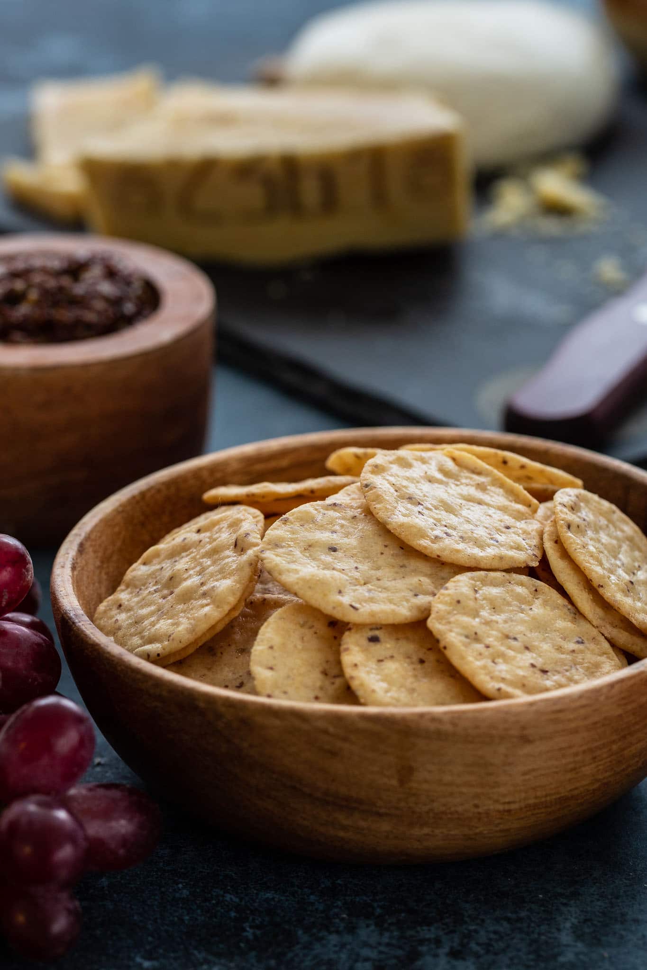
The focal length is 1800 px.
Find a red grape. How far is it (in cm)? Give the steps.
Location: (115, 823)
Edge pixels: (77, 786), (147, 856)
Apparent span = √((147 − 77)² + (856 − 786)²) = 99 px
True span ≈ 2.0 cm
Distance from the camera = focal length × true span / apparent span = 1800 × 2.0 / 99 = 36.4 cm
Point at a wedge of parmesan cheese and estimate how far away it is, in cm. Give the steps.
Location: (281, 173)
Edge pixels: (86, 175), (465, 170)
Apparent span = √((465 − 86)² + (175 − 170)²) = 379 px
True span ≈ 14.2 cm
Distance from the camera = focal length × true span / apparent span = 1800 × 14.2 / 379 = 67.4 cm
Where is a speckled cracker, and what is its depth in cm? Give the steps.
Location: (350, 562)
Edge pixels: (268, 530), (433, 594)
Apparent span = √((433 − 268)² + (594 − 530)²) = 177 px
True span ≈ 3.8 cm
Distance from the camera = focal length × true span / apparent span = 1800 × 3.8 / 177 = 38.6 cm
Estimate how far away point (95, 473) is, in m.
0.507
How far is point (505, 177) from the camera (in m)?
0.782
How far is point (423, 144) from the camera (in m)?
0.669
